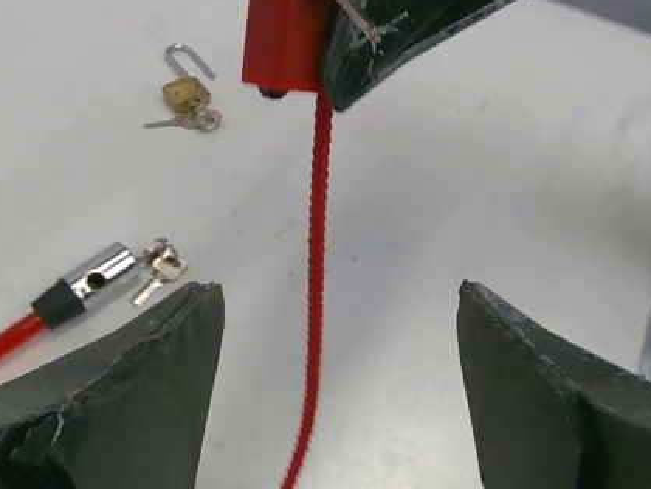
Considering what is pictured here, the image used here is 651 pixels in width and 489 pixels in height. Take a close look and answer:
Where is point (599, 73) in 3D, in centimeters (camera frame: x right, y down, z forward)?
(25.1, -15.6, 54.5)

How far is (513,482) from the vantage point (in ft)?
0.337

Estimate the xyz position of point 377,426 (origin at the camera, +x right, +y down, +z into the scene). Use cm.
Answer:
(2.8, 9.9, 33.4)

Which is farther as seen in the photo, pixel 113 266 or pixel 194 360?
pixel 113 266

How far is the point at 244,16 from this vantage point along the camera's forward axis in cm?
56.1

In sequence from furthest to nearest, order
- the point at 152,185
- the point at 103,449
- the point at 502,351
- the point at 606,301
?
the point at 152,185, the point at 606,301, the point at 502,351, the point at 103,449

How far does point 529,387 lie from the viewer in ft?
0.308

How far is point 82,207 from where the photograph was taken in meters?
0.413

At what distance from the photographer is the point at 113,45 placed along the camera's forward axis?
0.521m

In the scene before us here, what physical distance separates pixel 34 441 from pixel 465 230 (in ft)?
1.253

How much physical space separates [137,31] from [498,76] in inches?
12.74

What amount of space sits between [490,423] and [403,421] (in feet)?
0.743

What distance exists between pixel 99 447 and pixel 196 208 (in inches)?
13.66

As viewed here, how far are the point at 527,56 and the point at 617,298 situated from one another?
26.3 centimetres

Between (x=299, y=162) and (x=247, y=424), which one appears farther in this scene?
(x=299, y=162)

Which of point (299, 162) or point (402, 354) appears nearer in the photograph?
point (402, 354)

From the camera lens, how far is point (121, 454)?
0.088 metres

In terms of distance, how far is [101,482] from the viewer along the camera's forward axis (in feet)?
0.266

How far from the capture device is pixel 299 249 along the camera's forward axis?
40.3 cm

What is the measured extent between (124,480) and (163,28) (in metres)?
0.518

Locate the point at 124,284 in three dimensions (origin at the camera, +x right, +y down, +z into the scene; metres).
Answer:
(-0.123, 0.025, 0.377)

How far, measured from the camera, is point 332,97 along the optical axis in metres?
0.161

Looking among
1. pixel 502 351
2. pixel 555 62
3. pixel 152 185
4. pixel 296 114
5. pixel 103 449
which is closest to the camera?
pixel 103 449
